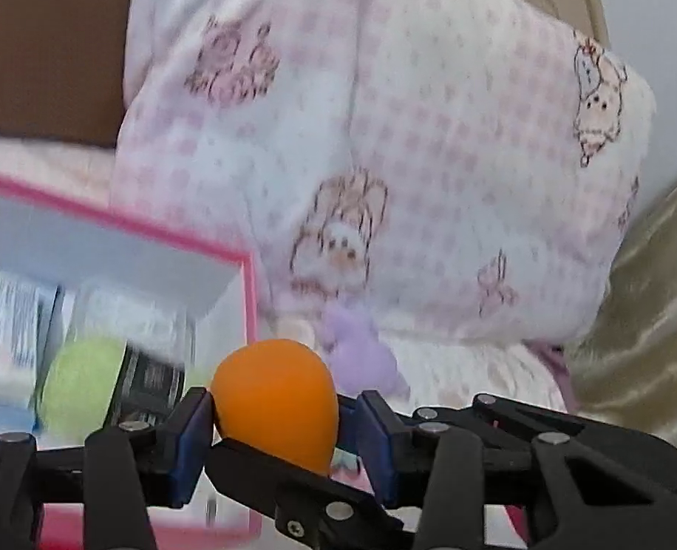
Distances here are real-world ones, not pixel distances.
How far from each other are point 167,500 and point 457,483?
0.177 ft

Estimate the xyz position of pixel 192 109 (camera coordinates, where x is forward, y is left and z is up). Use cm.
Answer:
(42.3, 11.7, 13.6)

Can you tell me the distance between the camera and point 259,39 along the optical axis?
41.0 cm

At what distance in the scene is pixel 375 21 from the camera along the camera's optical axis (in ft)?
1.453

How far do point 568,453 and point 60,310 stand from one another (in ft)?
1.326

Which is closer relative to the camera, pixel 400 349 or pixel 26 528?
pixel 26 528

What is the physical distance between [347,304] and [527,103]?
28.5 centimetres

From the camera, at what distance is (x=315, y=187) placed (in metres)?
0.479

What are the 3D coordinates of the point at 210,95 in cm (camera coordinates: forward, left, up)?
(42.2, 10.2, 14.6)

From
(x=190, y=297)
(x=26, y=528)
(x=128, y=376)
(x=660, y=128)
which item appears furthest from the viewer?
(x=660, y=128)

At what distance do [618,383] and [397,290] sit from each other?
692 millimetres

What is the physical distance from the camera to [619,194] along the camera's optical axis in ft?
2.123

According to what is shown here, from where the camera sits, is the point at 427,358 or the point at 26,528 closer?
the point at 26,528

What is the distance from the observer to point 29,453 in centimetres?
7.7

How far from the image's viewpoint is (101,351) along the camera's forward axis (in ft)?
1.098

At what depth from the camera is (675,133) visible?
2.713 feet

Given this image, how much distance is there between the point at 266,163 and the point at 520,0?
0.332 meters

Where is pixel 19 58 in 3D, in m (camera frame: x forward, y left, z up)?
(0.366, 0.254, 0.178)

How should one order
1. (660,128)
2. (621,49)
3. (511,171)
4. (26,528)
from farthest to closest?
(660,128) → (621,49) → (511,171) → (26,528)

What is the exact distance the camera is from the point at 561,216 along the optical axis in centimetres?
62.3

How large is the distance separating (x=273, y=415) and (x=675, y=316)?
1.018 meters

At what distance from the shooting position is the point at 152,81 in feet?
1.353
